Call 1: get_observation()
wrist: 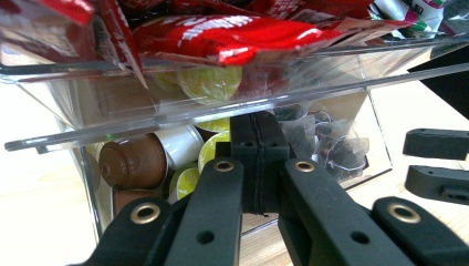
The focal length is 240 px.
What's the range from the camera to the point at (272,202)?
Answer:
Around 3.5 inches
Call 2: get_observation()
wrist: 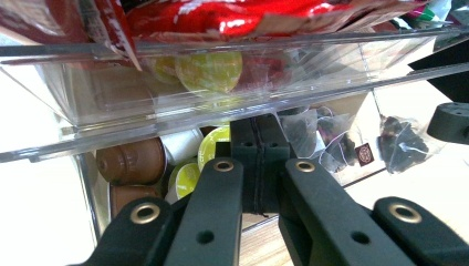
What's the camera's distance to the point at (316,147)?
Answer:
Around 9.0 inches
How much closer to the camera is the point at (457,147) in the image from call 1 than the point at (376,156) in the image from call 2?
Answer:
2.5 inches
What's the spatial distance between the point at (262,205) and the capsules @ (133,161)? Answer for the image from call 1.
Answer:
Around 4.5 inches
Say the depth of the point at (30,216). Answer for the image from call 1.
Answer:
Around 8.3 inches
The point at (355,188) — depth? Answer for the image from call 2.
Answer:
Around 11.8 inches
